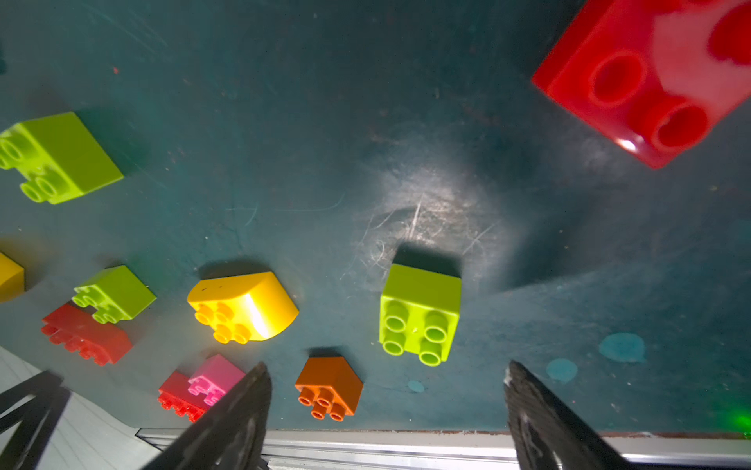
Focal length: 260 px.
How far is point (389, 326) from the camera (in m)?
0.107
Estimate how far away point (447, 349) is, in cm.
11.0
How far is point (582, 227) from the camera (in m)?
0.088
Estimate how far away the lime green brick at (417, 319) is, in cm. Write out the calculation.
Physical size ≈ 3.5 cm
Endpoints: (410, 352), (428, 271)
Apparent size = √((428 − 410)² + (352 − 271)²) = 83 px
Depth = focal length × physical size / apparent size = 260 × 3.5 / 83 = 11.0 cm
